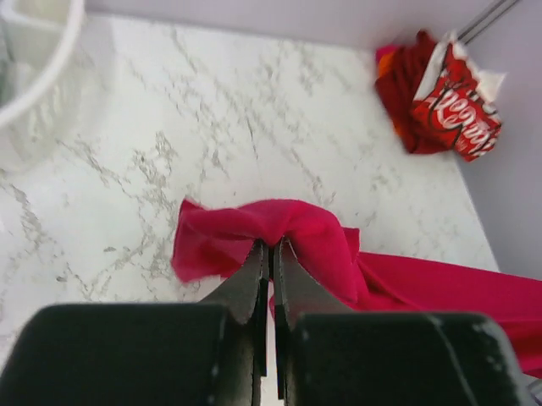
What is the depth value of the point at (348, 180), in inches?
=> Maybe 24.9 in.
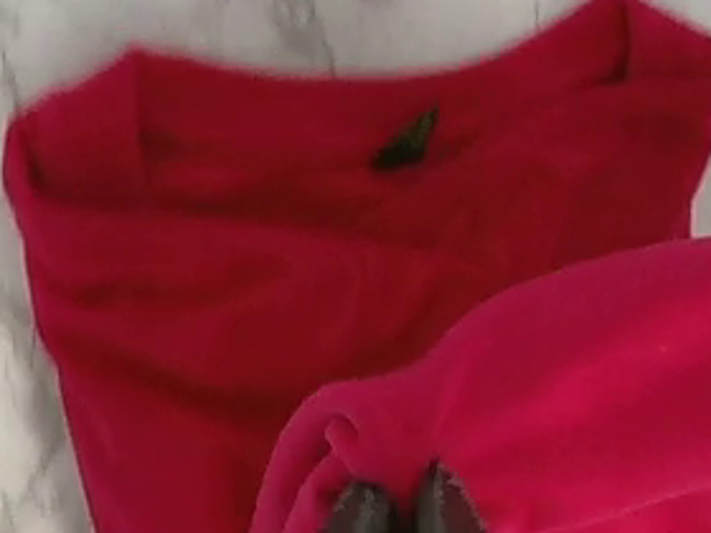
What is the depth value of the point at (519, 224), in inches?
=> Maybe 11.3 in.
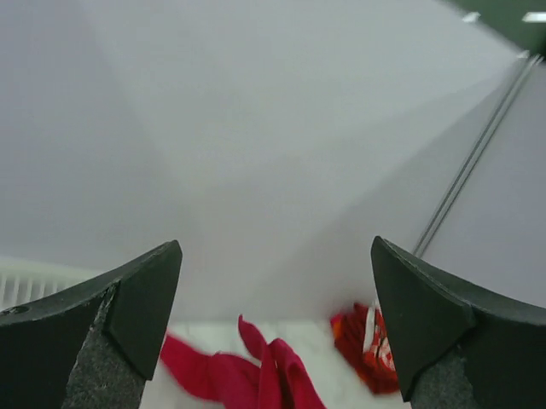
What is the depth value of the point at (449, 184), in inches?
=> Maybe 39.3 in.
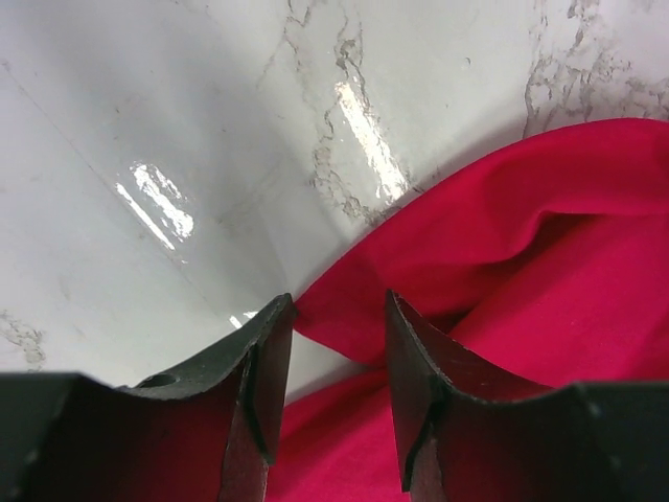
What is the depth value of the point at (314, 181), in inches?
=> Maybe 5.4 in.
